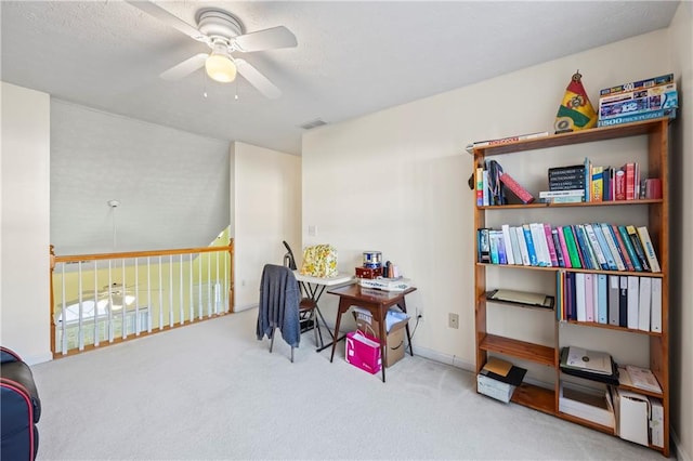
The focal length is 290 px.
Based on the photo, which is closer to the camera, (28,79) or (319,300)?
(28,79)

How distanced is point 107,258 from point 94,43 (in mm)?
2117

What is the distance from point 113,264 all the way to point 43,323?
1.51 metres

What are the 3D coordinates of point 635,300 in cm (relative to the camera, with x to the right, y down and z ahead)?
(157, 38, 160)

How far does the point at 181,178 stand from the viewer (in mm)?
3844

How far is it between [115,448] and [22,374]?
0.62 meters

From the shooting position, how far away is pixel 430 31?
5.84 ft

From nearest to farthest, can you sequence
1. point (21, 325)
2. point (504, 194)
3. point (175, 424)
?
1. point (175, 424)
2. point (504, 194)
3. point (21, 325)

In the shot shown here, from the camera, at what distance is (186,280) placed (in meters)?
4.92

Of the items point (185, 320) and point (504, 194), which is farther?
point (185, 320)

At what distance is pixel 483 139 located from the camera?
2.38 m

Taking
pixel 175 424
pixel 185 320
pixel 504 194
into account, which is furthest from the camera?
pixel 185 320

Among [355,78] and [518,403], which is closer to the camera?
[518,403]

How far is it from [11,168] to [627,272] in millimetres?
4454

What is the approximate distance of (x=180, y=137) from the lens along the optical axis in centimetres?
357

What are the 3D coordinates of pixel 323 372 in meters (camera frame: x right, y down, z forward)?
(-0.19, 1.17, 2.42)

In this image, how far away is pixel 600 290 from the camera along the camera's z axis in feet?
5.55

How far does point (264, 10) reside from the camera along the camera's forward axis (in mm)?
1586

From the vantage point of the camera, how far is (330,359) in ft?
8.61

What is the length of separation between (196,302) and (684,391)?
5.40 meters

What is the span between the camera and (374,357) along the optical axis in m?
2.39

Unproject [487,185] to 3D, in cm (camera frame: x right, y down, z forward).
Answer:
(100, -32, 208)

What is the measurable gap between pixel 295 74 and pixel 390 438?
2.55 m
